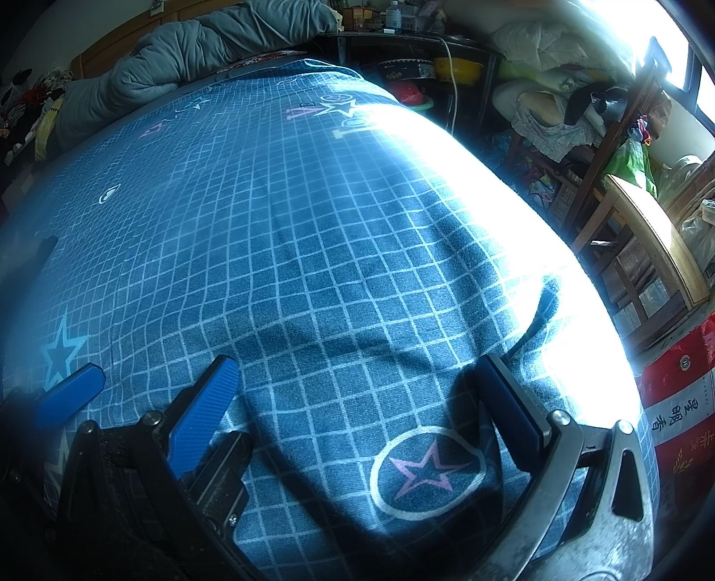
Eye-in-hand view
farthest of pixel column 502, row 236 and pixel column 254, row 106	Pixel column 254, row 106
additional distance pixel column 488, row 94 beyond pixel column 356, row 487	635 millimetres
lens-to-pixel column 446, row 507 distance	74 millimetres
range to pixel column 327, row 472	86 millimetres
